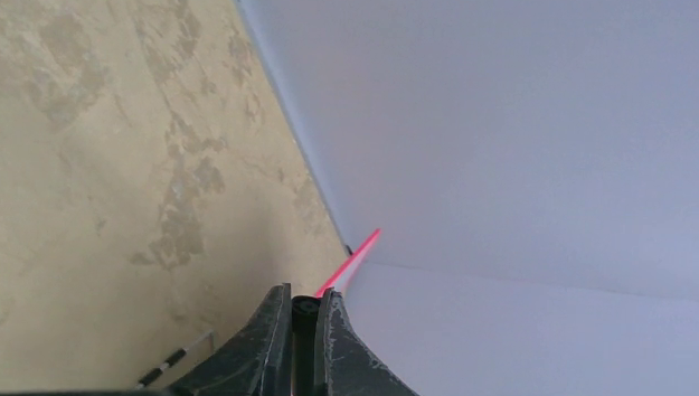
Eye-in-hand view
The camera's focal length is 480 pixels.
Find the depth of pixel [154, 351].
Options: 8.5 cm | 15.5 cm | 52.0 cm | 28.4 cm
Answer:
52.0 cm
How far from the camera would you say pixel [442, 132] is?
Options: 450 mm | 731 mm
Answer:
731 mm
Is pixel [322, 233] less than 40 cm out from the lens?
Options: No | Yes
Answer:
No
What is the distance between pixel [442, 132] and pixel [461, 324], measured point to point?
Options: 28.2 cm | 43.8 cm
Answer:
43.8 cm
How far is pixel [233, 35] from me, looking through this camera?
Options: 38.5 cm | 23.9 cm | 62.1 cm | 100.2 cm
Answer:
62.1 cm
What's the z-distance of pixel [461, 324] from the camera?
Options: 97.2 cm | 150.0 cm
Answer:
97.2 cm
